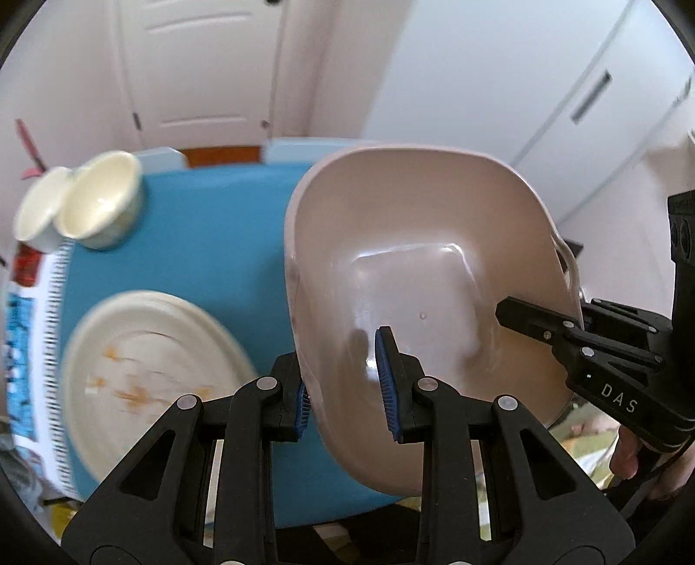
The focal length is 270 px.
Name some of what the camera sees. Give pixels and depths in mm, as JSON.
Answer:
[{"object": "beige square basin", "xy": [417, 270], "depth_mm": 159}]

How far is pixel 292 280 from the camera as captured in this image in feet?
0.278

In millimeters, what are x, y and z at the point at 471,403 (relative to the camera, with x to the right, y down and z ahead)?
(35, 37, 65)

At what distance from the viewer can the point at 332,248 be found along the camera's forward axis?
0.144 metres

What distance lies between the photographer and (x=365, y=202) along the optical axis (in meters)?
0.134

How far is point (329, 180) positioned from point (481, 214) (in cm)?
9.8

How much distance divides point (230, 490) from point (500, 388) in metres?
0.154

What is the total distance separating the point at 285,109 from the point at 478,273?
1.244 metres

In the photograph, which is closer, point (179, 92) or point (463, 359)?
point (463, 359)

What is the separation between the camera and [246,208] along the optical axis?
24.7 cm

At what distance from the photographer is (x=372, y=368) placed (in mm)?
140

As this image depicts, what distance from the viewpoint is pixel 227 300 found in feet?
0.666

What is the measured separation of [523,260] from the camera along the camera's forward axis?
14.1 cm

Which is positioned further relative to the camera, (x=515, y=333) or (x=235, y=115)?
(x=235, y=115)

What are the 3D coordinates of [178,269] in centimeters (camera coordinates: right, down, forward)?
(-15.1, -0.6, 20.2)

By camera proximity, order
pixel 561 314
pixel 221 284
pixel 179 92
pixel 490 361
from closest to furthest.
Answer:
pixel 561 314 → pixel 490 361 → pixel 221 284 → pixel 179 92

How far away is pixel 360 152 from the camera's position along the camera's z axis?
0.108 metres

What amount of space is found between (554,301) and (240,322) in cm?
22.1
